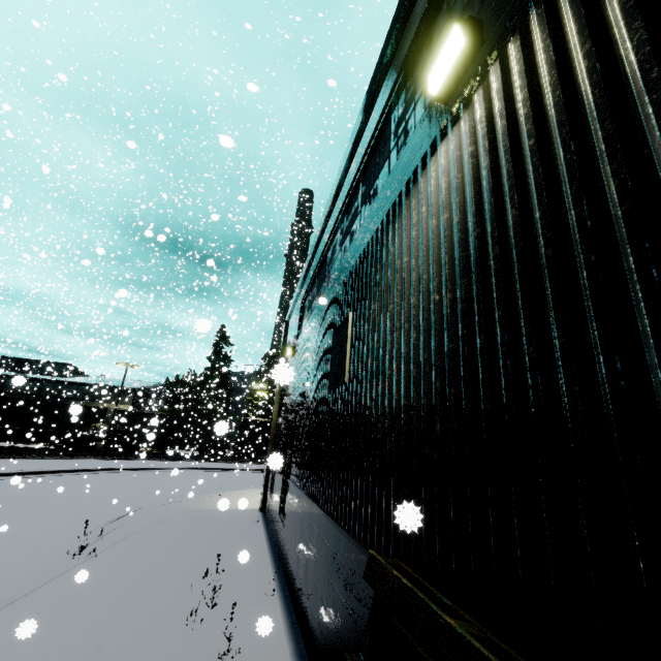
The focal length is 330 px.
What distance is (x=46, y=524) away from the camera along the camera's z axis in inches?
384

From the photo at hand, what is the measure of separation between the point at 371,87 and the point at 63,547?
11.6 m

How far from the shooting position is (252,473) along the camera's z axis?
94.1 ft

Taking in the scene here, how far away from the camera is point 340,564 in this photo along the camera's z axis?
359cm

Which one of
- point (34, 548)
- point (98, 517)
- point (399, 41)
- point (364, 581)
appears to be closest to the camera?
point (364, 581)

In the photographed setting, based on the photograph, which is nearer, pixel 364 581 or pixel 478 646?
pixel 478 646

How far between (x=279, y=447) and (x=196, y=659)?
7.10 metres

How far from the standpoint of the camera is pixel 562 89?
62.4 inches

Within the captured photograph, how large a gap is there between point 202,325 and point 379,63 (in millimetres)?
4484

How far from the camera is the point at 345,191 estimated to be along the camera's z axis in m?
6.57

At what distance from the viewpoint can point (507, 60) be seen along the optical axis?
6.69ft

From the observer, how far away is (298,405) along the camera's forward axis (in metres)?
8.27

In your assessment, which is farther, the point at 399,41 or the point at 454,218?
the point at 399,41

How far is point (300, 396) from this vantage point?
27.3 feet

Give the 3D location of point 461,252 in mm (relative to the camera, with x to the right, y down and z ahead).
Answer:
(877, -523, 2219)

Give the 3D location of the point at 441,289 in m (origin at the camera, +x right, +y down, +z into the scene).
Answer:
(0.80, -0.30, 2.39)

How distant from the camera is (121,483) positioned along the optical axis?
17.8 metres

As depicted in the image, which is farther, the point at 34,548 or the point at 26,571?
the point at 34,548

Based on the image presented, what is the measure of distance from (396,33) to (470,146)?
130 inches

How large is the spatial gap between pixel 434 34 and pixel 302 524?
7204 mm

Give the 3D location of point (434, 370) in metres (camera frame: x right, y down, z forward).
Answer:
(0.73, 0.28, 2.32)

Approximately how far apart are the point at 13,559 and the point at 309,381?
7457 mm

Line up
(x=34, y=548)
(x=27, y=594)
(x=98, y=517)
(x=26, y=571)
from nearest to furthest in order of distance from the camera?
(x=27, y=594)
(x=26, y=571)
(x=34, y=548)
(x=98, y=517)
